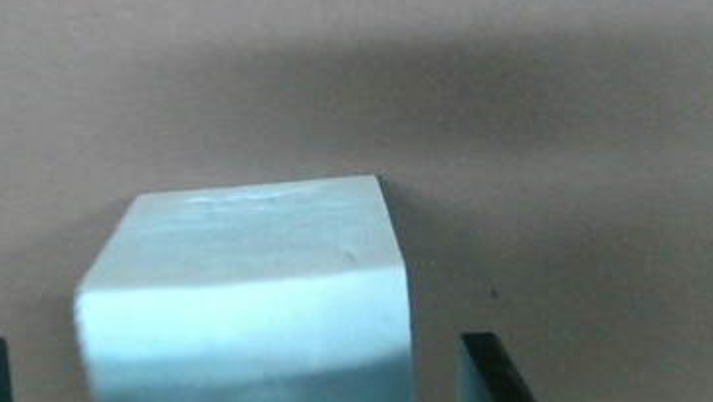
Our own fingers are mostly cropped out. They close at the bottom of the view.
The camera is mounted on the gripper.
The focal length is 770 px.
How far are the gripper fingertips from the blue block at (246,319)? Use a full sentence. The gap between the jaw tips and the blue block at (246,319) is about 3.5 centimetres.
